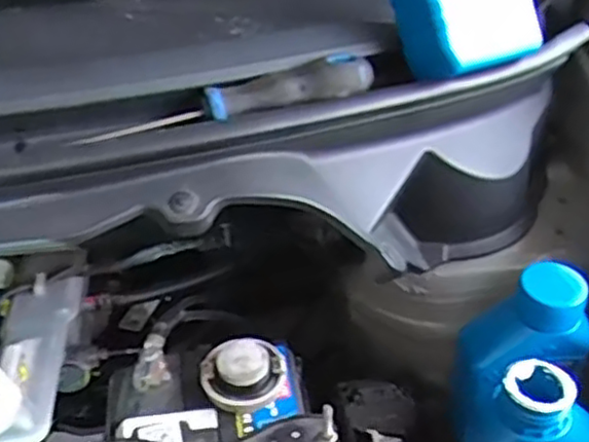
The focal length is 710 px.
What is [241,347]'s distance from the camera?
467mm

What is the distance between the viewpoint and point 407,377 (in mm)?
590

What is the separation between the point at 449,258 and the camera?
20.97 inches

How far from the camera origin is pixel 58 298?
0.570 m

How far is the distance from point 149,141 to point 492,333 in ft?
0.789

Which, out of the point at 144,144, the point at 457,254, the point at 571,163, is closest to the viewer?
the point at 144,144

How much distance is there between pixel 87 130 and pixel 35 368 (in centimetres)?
18.9

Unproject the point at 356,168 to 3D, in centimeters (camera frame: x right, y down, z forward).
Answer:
(4.1, -3.6, 47.6)

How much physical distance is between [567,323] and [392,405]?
0.138 m

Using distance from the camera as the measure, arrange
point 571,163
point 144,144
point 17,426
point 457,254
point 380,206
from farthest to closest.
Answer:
1. point 571,163
2. point 457,254
3. point 380,206
4. point 17,426
5. point 144,144

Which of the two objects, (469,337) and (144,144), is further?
(469,337)

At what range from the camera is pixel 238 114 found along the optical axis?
0.392 m

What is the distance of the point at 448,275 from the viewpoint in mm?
538

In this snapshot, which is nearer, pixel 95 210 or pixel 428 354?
pixel 95 210

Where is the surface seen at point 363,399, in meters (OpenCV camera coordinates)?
(0.049, 0.126, 0.501)

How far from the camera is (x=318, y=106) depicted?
1.326 feet

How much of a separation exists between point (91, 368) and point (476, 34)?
1.412 ft

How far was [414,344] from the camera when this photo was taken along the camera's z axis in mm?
573

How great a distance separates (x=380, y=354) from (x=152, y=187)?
0.291 metres

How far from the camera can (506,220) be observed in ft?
1.716

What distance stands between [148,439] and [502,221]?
0.954 feet

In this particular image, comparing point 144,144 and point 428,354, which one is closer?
point 144,144

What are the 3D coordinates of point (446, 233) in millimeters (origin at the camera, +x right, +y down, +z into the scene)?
(114, 10, 531)
